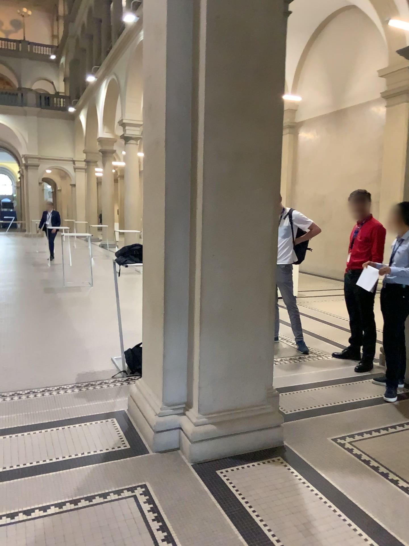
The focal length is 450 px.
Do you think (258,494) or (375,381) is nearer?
(258,494)

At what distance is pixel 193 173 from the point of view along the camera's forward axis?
2.92 m

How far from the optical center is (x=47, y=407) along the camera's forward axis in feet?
12.0

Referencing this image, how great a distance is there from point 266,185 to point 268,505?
1984 mm

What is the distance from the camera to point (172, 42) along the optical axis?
294 cm

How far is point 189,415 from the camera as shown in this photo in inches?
122

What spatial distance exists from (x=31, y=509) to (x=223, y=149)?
2325 millimetres

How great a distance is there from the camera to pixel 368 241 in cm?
464

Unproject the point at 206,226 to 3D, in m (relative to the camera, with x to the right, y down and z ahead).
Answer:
(0.02, -0.26, 2.88)

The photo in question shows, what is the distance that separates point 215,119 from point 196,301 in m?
1.15

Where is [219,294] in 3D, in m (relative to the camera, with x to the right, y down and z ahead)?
(0.10, 0.18, 2.97)

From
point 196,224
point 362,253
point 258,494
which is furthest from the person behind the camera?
point 362,253

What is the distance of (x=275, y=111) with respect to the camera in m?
3.17

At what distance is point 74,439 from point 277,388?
1.86 m

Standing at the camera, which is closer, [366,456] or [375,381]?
[366,456]

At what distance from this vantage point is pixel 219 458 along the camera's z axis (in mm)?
2949

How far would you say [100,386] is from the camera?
412 centimetres

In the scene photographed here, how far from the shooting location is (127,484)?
2.65 metres

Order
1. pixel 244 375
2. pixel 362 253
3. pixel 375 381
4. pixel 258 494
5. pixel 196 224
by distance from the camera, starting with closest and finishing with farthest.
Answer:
pixel 258 494 → pixel 196 224 → pixel 244 375 → pixel 375 381 → pixel 362 253

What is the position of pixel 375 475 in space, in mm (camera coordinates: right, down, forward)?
(1048, 1275, 2777)

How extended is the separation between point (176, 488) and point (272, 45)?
9.38 feet

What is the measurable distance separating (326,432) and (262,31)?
279 cm
